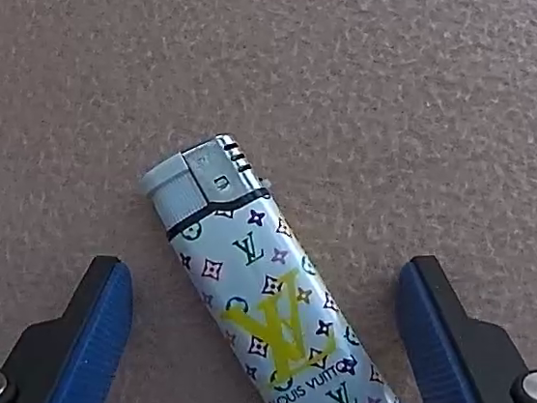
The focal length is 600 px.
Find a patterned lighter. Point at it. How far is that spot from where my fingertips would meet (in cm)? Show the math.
Where the fingertips would meet: pixel (266, 280), depth ≈ 12.9 cm
Patterned lighter: pixel (289, 326), depth ≈ 11.1 cm
Forward = object depth − fingertip depth = 11.1 − 12.9 = -1.8 cm
Right of the fingertips ≈ 0.4 cm
Down from the fingertips ≈ 0.4 cm
Total distance = √(forward² + right² + down²) = √((-1.8)² + 0.4² + 0.4²) = 1.9 cm
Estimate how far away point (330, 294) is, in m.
0.123
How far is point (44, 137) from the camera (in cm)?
13.8
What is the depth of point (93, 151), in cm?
13.6
